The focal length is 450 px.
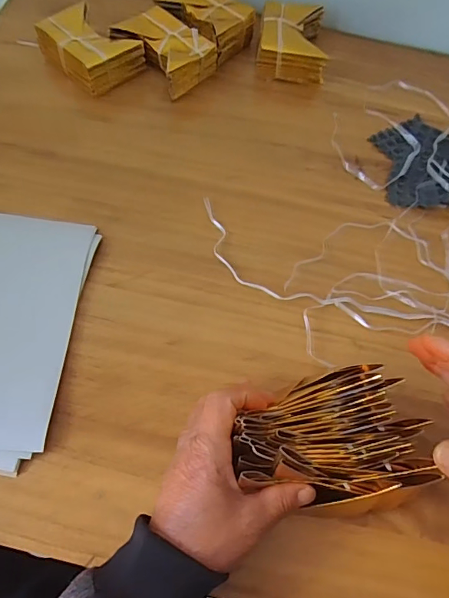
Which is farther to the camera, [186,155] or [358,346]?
[186,155]

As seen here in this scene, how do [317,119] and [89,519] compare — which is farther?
[317,119]

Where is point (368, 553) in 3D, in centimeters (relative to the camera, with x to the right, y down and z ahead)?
(10.4, 18.3, 31.7)

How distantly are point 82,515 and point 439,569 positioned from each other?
0.260 m

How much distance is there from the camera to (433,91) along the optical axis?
56.2 centimetres

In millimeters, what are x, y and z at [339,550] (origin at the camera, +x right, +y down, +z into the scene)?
(82, 179, 314)

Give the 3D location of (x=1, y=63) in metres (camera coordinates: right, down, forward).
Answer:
(-0.262, -0.278, 0.532)

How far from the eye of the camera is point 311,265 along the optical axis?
0.426m

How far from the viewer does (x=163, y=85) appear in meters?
0.537

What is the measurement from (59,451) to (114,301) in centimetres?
13.3

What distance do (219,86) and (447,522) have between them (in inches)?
19.78

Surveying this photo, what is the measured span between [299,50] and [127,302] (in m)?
0.356

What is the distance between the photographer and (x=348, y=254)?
437 millimetres

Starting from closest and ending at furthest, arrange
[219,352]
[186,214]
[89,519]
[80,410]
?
[89,519]
[80,410]
[219,352]
[186,214]

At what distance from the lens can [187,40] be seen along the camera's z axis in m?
0.517

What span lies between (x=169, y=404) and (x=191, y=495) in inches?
3.85

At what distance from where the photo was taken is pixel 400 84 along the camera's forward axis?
1.841ft

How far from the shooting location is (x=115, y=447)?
0.337 meters

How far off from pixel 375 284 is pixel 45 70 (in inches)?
17.62

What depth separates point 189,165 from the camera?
47.6cm

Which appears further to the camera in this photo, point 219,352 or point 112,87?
point 112,87

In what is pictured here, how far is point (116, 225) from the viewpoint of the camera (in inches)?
17.05

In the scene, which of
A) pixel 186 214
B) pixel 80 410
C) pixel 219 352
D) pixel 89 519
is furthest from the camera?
pixel 186 214
